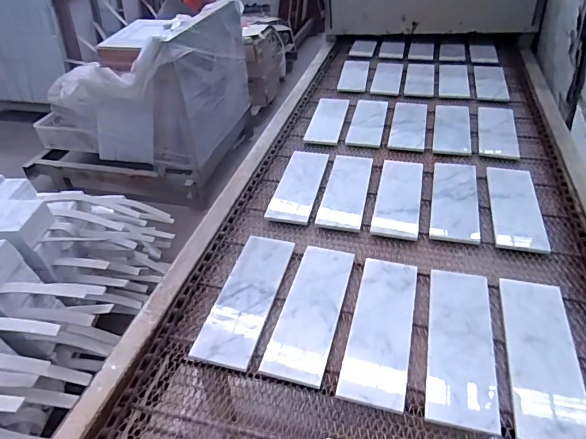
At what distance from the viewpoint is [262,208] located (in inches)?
42.33

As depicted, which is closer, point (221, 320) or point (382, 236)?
point (221, 320)

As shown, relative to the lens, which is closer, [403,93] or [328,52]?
[403,93]

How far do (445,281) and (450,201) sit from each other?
0.966 feet

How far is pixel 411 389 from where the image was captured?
686 mm

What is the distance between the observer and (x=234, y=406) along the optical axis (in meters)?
0.677

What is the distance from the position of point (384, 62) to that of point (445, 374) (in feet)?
5.602

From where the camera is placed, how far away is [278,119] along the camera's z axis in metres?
1.536

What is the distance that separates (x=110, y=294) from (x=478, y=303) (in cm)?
126.6

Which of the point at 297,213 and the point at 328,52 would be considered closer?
the point at 297,213

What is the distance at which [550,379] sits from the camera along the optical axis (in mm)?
678

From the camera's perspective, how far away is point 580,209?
1088 mm

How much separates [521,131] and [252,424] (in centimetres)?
131.4

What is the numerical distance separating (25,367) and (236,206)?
0.666m

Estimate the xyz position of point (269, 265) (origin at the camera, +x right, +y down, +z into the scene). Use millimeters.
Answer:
(-49, 97, 891)

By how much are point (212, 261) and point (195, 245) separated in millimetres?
77

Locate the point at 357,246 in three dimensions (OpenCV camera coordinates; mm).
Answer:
(149, 63, 970)

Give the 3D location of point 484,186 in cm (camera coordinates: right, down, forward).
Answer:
(52.1, -9.1, 115.6)

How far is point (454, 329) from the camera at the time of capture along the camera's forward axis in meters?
0.754

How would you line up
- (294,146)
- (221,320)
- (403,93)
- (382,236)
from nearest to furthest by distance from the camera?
(221,320) → (382,236) → (294,146) → (403,93)

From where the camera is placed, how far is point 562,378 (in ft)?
2.234

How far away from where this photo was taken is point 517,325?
2.505 ft

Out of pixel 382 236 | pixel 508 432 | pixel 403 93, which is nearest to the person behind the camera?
pixel 508 432
